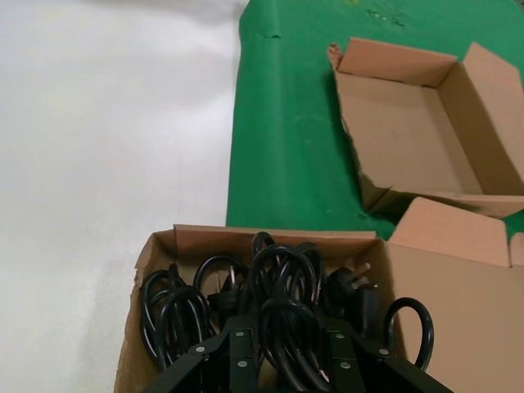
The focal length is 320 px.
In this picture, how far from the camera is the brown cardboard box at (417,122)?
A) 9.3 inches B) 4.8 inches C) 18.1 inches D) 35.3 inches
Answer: C)
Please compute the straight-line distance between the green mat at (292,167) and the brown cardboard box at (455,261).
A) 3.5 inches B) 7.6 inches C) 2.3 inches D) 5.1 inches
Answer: B)
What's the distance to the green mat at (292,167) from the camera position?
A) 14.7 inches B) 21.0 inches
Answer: A)
